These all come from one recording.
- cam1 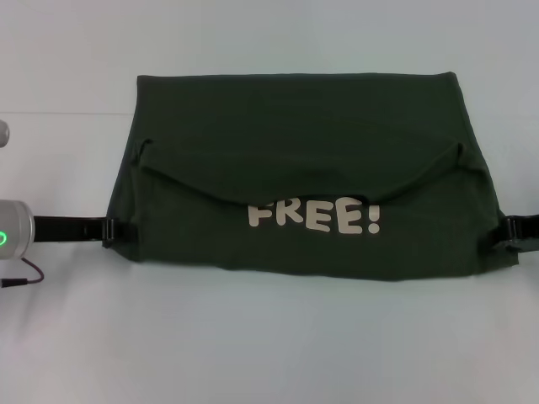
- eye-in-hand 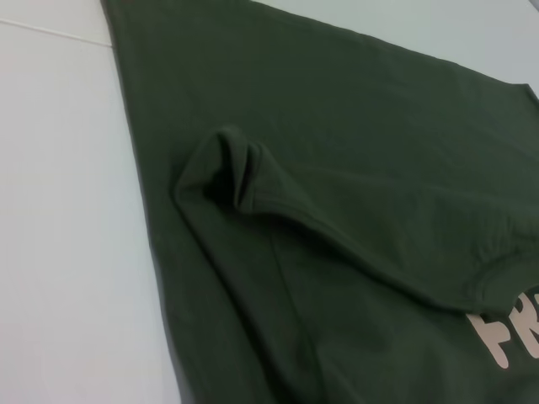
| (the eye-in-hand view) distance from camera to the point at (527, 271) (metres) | 0.376 |
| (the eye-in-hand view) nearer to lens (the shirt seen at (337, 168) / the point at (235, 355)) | point at (235, 355) |
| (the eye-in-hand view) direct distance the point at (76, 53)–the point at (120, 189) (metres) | 0.095 |
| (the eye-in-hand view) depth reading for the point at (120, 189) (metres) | 0.249 |
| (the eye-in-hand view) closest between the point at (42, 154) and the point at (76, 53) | point at (42, 154) |
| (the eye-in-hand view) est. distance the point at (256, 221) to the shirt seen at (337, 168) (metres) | 0.094 |
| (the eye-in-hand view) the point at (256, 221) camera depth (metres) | 0.271 |
